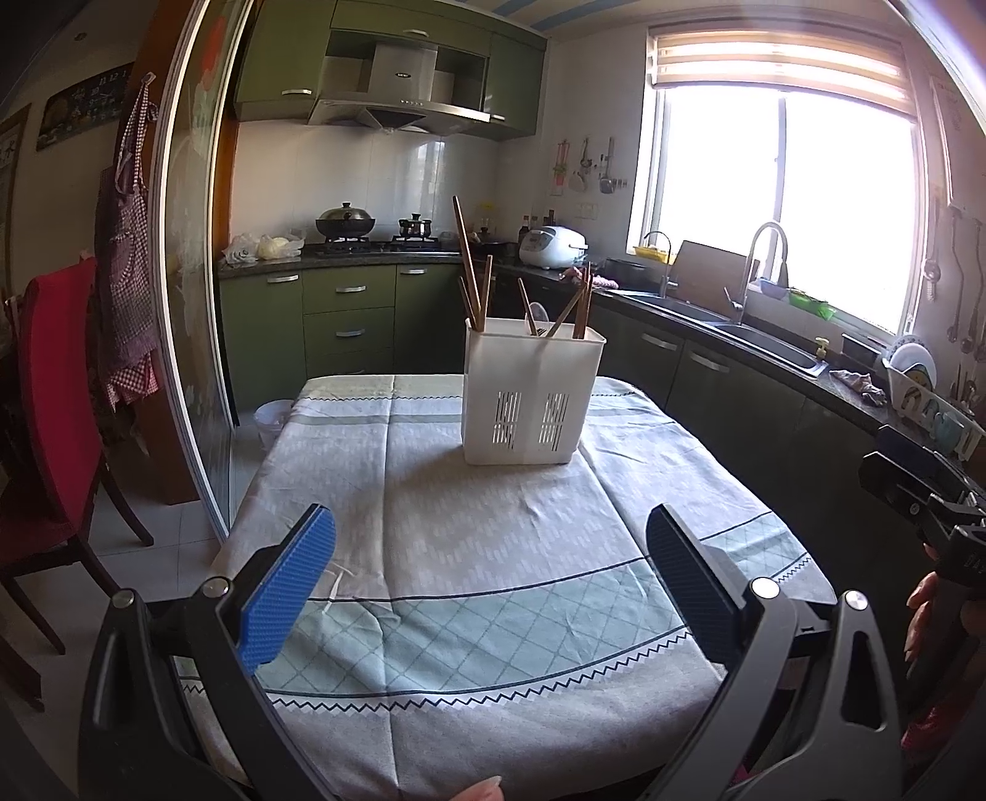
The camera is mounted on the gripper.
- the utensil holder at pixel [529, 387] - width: 13.9 cm.
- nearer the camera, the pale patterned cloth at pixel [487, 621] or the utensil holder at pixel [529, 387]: The pale patterned cloth.
